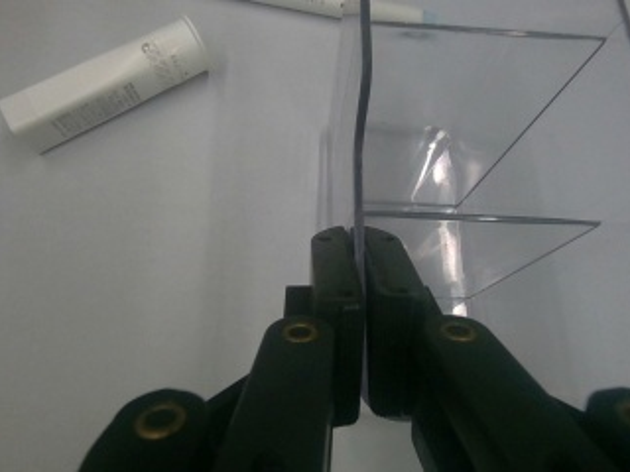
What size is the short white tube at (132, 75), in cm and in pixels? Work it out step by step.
Real size ≈ 8.7 cm
Edges: (12, 130), (202, 44)
Size in pixels = √((202 − 12)² + (130 − 44)²) = 209 px
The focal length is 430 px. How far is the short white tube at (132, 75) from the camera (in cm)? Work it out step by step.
Depth = focal length × real size / size in pixels = 430 × 8.7 / 209 = 17.9 cm
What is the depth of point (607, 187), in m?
0.205
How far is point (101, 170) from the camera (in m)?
0.192
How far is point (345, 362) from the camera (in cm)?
7.5
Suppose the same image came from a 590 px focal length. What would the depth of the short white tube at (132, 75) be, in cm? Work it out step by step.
Depth = focal length × real size / size in pixels = 590 × 8.7 / 209 = 24.6 cm
